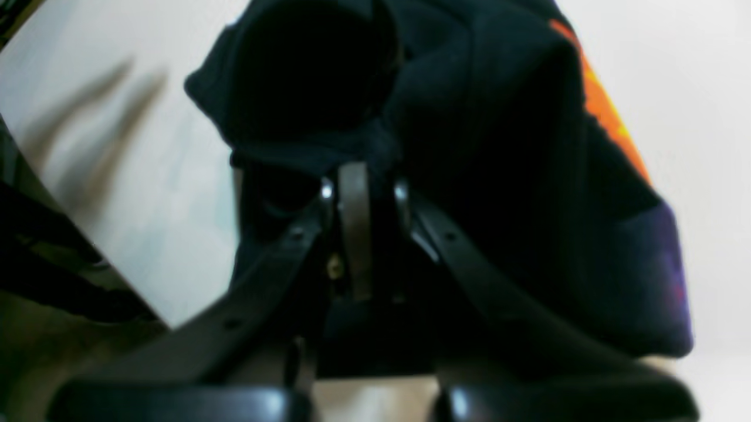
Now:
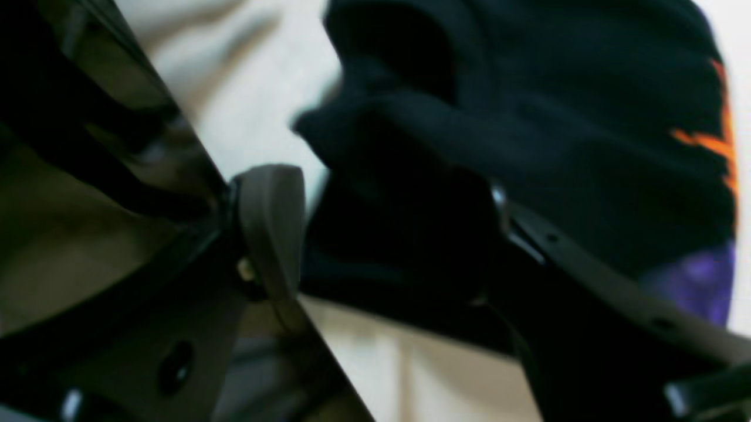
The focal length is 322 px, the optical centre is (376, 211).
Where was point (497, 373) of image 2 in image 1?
[404, 406]
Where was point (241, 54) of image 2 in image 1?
[107, 160]
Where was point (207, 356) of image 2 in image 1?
on the gripper
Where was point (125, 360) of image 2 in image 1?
on the gripper
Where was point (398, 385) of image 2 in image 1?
out of view
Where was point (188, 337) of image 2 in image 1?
on the gripper
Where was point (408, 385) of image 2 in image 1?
out of view
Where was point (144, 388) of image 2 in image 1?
on the gripper
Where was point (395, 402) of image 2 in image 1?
out of view
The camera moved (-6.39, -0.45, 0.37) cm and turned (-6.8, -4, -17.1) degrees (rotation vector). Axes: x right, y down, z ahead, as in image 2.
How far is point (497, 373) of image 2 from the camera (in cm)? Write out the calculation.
Same point in image 1: (404, 406)
Lens distortion: small
Corrected for the turn = (404, 406) rotated by (6.8, 4, 17.1) degrees = (374, 361)
Disparity in x = 374 - 497 = -123 px
Pixels from centre = 374 - 376 = -2 px
Depth = (focal length * move right - pixels from centre * move ahead) / disparity = (322 * (-6.39) - (-2) * 0.37) / (-123) = (-2057.58 - (-0.74)) / (-123) = -2056.84 / (-123) = 16.7 cm
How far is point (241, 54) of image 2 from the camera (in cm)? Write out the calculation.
Same point in image 1: (107, 160)
Lens distortion: small
Corrected for the turn = (107, 160) rotated by (6.8, 4, 17.1) degrees = (165, 51)
Disparity in x = 165 - 241 = -76 px
Pixels from centre = 165 - 376 = -211 px
Depth = (focal length * move right - pixels from centre * move ahead) / disparity = (322 * (-6.39) - (-211) * 0.37) / (-76) = (-2057.58 - (-78.07)) / (-76) = -1979.51 / (-76) = 26.0 cm
